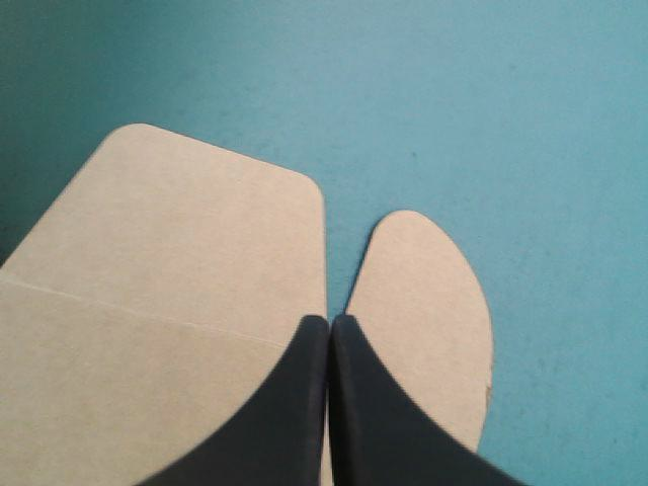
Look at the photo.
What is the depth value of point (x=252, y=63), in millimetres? About 294mm.
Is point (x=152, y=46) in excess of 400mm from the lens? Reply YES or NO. NO.
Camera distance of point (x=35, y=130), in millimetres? About 274mm.
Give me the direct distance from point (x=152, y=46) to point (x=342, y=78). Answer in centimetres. About 11.1cm.
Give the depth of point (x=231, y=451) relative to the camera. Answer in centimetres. About 6.7cm.
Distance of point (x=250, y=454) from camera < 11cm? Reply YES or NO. YES.
